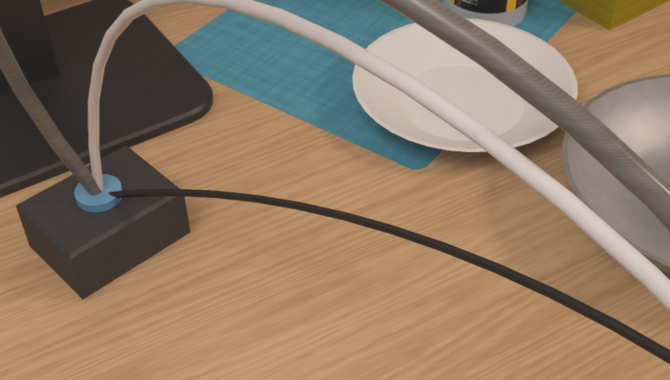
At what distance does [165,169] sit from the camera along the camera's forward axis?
1.957 feet

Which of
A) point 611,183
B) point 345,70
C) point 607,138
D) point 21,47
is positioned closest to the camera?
point 607,138

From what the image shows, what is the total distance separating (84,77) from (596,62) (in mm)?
361

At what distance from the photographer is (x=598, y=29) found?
2.310ft

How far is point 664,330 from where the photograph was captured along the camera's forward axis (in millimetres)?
497

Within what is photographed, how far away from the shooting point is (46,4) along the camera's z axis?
2.432ft

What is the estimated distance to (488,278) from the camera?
525mm

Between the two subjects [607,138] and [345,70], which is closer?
[607,138]

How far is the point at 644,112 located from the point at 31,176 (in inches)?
15.16

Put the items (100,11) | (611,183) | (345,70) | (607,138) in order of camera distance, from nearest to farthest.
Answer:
(607,138) < (611,183) < (345,70) < (100,11)

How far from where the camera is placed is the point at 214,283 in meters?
0.526

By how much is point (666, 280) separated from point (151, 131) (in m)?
0.436

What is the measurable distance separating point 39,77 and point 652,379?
0.438 metres

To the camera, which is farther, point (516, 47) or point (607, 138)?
point (516, 47)

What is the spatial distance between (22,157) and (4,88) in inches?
2.90

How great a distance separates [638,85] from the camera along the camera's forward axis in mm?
593

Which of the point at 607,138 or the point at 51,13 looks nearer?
the point at 607,138

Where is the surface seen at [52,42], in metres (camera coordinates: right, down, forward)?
(-0.205, -0.107, 0.685)

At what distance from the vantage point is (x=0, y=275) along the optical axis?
0.532 m

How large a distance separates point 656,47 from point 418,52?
6.93 inches

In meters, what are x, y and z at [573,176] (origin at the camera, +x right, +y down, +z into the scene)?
(0.135, -0.007, 0.533)

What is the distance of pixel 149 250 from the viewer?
53.5 cm

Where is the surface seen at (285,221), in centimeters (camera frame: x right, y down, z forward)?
(-2.9, 1.9, 56.1)
